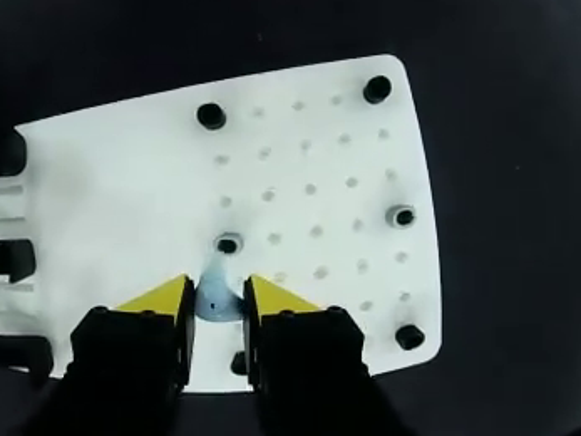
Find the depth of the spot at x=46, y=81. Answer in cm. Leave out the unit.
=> 16.7
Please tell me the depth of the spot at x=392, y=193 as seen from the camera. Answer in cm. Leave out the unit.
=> 16.5
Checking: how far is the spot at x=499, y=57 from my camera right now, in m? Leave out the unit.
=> 0.168
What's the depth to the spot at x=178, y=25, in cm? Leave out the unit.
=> 16.6
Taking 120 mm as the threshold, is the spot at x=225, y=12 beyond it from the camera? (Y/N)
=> Y
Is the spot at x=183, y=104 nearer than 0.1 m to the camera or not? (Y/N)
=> N
